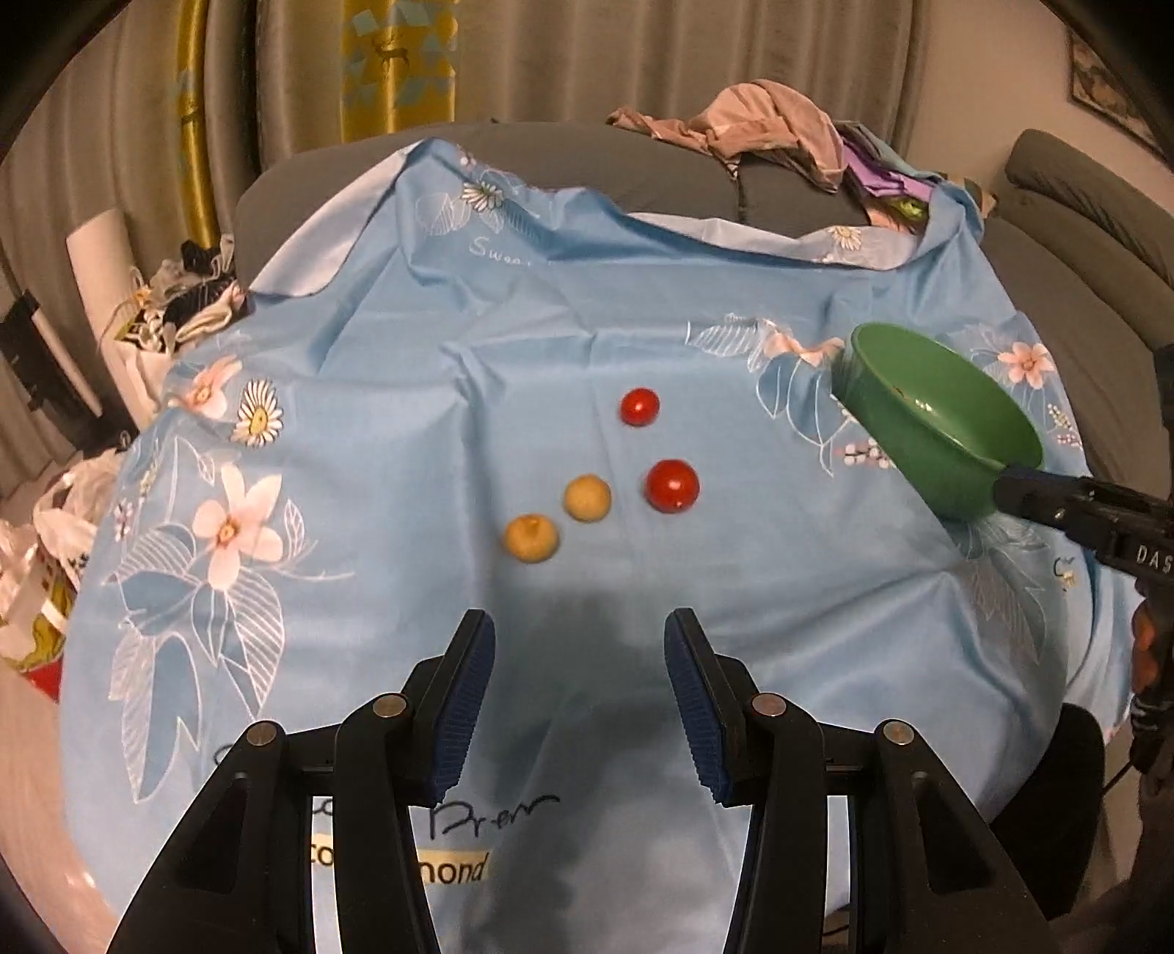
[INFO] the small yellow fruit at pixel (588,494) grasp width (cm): 2.6
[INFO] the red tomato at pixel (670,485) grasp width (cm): 3.1
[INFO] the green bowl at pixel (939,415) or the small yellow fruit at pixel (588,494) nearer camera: small yellow fruit
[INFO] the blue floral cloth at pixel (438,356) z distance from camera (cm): 29.7
